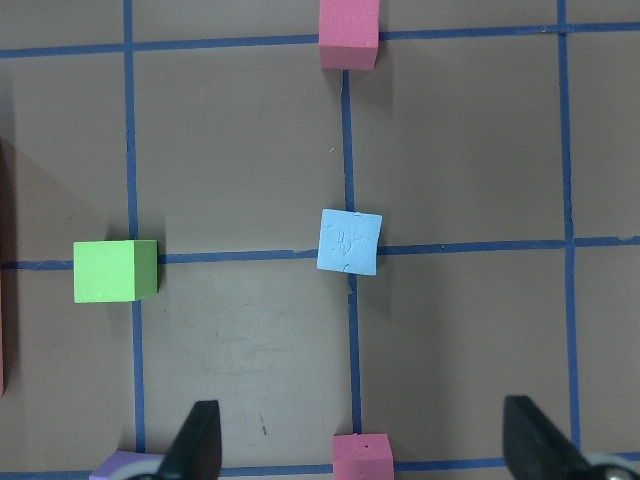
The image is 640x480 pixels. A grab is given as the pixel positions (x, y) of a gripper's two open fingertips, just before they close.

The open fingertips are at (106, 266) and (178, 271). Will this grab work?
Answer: No

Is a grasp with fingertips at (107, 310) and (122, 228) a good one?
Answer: Yes

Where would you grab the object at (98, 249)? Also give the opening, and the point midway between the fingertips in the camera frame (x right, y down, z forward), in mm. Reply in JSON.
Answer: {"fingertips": [[104, 232], [135, 306]], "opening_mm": 85, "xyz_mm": [-213, 29, 487]}

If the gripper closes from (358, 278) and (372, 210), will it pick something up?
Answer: Yes

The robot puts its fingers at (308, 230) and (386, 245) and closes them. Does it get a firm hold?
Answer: Yes

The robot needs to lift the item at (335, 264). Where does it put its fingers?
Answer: [[309, 237], [384, 246]]

